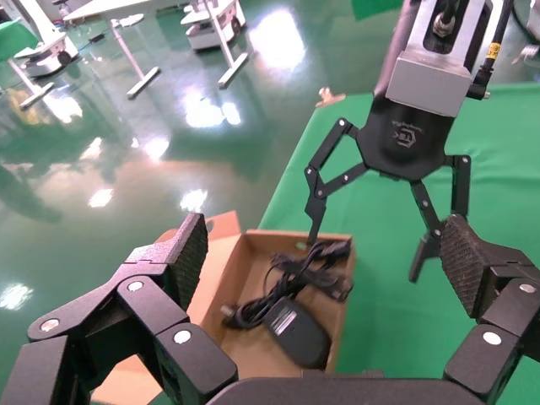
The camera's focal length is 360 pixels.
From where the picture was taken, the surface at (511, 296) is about 9.5 cm away.
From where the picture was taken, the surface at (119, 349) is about 10.7 cm away.
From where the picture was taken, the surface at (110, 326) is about 10.1 cm away.
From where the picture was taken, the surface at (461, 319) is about 39.4 cm away.
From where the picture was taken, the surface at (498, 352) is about 7.7 cm away.
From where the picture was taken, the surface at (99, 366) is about 10.4 cm away.
